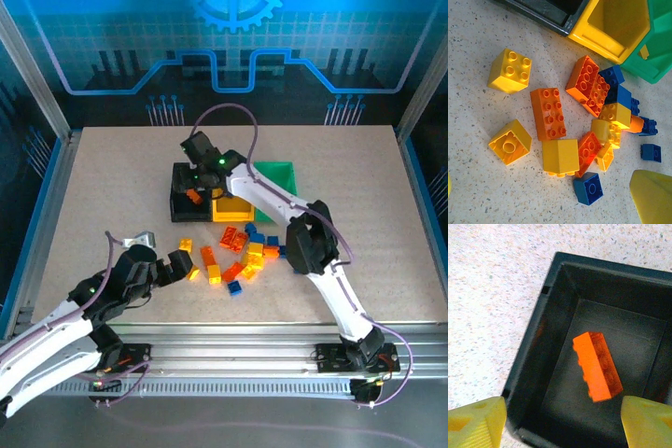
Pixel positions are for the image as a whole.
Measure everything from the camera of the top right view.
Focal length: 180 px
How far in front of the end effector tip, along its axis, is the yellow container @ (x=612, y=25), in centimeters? 29.8 centimeters
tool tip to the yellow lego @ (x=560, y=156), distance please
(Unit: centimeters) 11.7 centimeters
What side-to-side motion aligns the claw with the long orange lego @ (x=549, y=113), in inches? 0.4 inches right
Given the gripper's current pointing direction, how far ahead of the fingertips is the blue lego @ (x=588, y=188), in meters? 0.100 meters
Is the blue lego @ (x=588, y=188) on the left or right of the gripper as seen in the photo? right
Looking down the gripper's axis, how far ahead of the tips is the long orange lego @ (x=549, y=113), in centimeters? 13.0 centimeters
